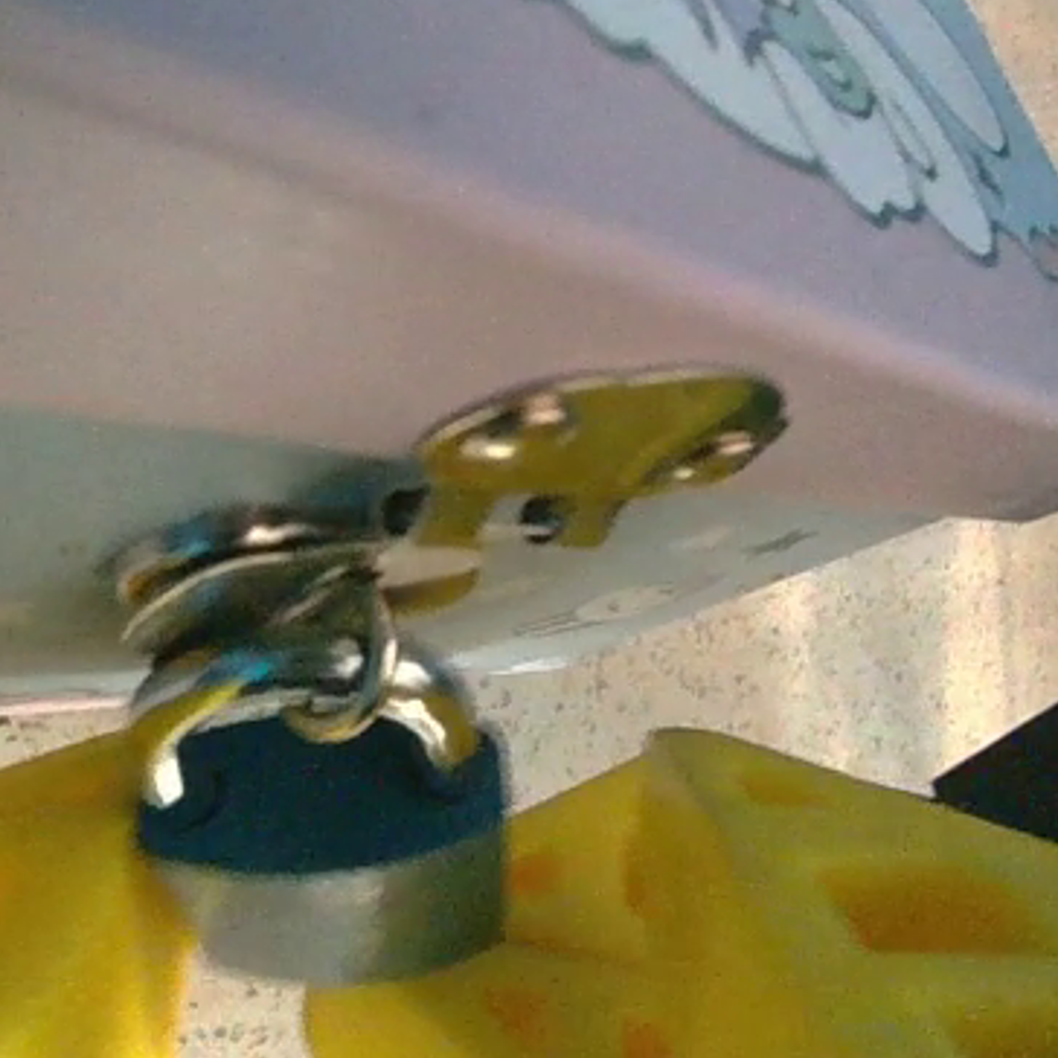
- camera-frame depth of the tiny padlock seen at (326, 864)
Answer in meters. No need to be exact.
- 0.08 m.
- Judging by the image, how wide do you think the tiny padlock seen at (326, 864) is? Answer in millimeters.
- 25 mm.
